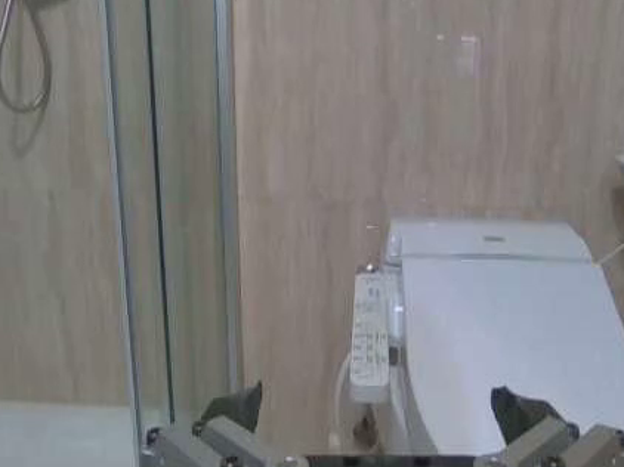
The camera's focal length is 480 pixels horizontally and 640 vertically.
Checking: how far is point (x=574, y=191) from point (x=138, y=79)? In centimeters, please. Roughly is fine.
About 96 centimeters apart.
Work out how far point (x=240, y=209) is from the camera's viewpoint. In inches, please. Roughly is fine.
I'd say 48 inches.
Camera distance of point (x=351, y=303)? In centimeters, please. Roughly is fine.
The camera is 121 centimeters from point (x=351, y=303).
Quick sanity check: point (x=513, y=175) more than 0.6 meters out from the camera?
yes
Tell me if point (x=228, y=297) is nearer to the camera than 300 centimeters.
yes
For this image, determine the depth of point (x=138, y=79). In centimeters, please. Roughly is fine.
Estimated at 77 centimeters.
